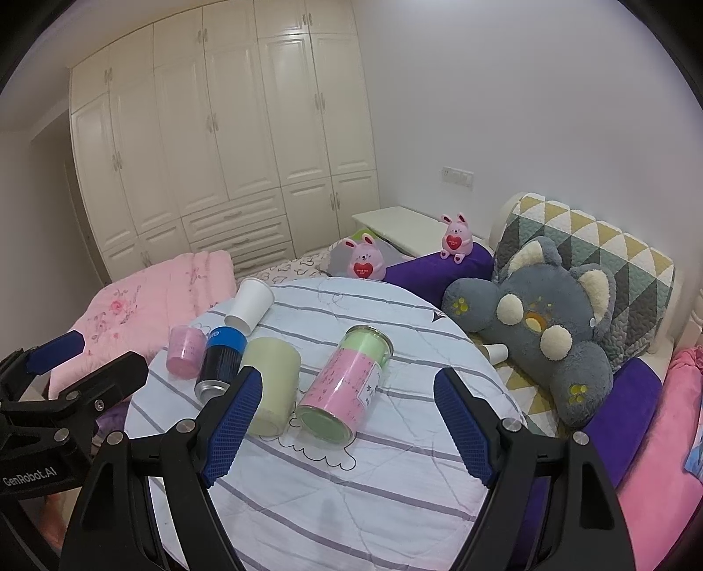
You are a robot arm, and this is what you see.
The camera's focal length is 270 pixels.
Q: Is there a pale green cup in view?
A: yes
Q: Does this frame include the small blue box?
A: no
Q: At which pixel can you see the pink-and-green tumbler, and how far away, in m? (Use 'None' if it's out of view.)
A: (345, 391), 0.260 m
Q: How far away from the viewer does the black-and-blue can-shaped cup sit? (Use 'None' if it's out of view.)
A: approx. 0.321 m
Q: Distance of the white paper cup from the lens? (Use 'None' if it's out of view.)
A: approx. 0.446 m
